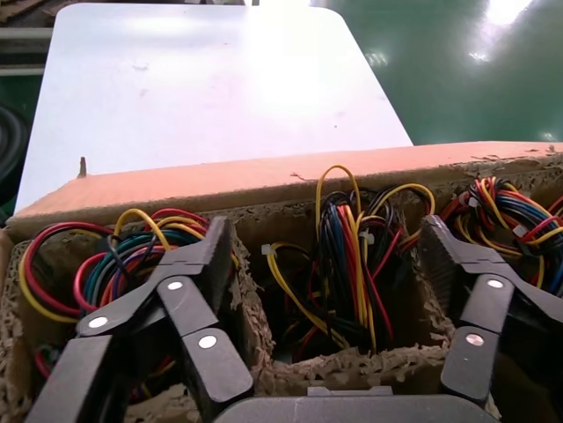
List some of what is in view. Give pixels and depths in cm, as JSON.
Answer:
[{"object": "power supply", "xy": [347, 256], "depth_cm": 18.6}]

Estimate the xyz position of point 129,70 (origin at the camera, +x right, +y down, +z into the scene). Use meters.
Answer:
(-0.254, -0.235, 0.656)

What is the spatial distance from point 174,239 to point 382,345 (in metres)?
0.12

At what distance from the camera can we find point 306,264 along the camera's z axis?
0.22 meters

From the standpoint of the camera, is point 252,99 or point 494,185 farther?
point 252,99

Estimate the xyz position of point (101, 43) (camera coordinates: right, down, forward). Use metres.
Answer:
(-0.316, -0.296, 0.691)

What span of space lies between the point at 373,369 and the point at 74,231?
0.15 m

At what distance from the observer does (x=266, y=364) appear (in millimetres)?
163

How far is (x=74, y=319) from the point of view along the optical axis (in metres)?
0.16

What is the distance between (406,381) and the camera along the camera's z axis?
0.18 m

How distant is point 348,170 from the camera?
0.21 meters

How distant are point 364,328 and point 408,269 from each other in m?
0.04

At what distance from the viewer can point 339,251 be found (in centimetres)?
18.7

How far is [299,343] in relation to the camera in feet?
0.65

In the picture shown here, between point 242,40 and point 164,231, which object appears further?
point 242,40

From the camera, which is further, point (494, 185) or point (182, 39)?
point (182, 39)

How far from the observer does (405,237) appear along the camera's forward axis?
213mm

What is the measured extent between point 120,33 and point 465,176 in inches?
27.40
